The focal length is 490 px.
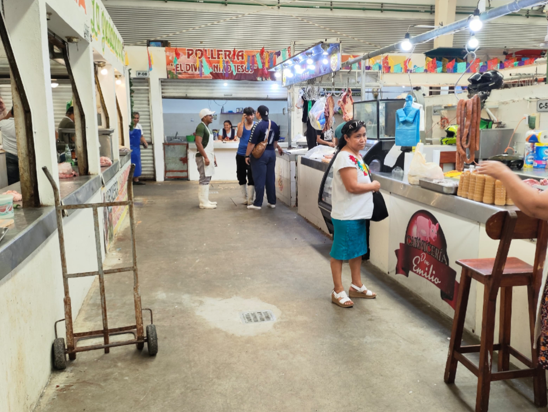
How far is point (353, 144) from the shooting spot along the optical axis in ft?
13.1

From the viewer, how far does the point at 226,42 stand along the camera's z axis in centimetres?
1366

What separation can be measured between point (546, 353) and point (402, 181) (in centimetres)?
261

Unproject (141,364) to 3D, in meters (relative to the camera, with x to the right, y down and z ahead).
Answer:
(-0.86, 1.04, 3.28)

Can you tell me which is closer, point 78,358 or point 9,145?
point 78,358

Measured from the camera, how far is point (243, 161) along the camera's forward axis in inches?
359

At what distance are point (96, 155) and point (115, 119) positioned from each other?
2.83 m

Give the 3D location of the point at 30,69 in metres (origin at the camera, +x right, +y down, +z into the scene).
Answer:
(-1.55, -0.87, 3.26)

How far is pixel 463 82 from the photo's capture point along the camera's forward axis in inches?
423

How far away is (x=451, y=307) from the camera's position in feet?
12.6

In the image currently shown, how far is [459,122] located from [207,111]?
5.15 meters

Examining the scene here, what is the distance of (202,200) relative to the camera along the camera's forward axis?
8.99 metres

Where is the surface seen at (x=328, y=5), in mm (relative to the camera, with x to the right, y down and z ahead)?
(1533, -5604, 13653)

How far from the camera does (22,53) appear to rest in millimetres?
3248

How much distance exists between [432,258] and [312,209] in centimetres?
355

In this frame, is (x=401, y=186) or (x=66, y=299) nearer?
(x=66, y=299)

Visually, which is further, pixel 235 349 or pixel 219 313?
pixel 219 313

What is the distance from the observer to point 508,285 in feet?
8.41

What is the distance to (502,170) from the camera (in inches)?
84.7

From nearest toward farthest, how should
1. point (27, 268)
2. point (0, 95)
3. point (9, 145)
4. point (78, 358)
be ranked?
point (27, 268) → point (78, 358) → point (9, 145) → point (0, 95)

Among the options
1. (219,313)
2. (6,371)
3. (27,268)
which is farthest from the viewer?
(219,313)

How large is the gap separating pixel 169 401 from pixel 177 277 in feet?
7.74

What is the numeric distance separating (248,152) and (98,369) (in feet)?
18.4
